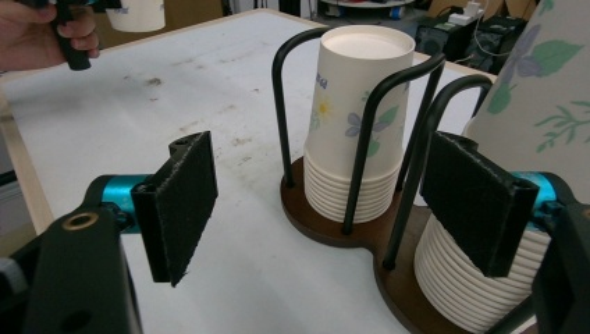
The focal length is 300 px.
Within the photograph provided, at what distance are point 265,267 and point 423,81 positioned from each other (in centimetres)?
34.2

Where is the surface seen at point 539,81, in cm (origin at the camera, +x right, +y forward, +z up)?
(8.1, 9.9, 2.8)

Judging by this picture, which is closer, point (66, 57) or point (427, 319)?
point (427, 319)

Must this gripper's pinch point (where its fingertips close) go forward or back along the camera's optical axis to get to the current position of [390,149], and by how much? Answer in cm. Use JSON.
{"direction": "forward", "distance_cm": 7.9}

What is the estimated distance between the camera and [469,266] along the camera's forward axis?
14.6cm

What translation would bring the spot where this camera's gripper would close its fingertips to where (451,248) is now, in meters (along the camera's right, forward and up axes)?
(0.071, 0.040, -0.035)

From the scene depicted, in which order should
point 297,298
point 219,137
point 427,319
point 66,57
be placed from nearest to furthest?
point 427,319 → point 297,298 → point 219,137 → point 66,57

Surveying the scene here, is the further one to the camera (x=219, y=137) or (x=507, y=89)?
(x=219, y=137)

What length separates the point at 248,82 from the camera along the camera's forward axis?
43.3cm

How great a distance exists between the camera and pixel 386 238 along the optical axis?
0.713ft

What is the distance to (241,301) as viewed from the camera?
198mm

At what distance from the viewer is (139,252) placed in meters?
0.227

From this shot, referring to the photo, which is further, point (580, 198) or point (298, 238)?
point (298, 238)

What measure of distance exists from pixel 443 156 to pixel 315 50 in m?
0.462

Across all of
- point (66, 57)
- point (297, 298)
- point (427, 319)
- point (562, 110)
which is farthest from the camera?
point (66, 57)

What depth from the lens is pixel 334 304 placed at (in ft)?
0.637

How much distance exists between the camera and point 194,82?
437 mm

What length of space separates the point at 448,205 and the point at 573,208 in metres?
0.030

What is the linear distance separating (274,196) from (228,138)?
0.339ft

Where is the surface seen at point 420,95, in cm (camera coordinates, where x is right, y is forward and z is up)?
(16.3, 38.9, 9.2)

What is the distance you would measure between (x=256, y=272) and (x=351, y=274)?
0.066m

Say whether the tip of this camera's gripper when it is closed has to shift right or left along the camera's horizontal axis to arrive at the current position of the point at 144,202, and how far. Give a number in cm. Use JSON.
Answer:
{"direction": "left", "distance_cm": 4.5}

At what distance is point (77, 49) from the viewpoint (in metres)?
0.355

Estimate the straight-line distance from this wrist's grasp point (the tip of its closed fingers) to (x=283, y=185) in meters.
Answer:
0.148

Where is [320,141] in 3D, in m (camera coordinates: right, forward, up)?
(0.017, 0.198, 0.017)

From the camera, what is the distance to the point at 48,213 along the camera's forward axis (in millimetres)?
260

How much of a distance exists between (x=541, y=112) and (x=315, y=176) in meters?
0.137
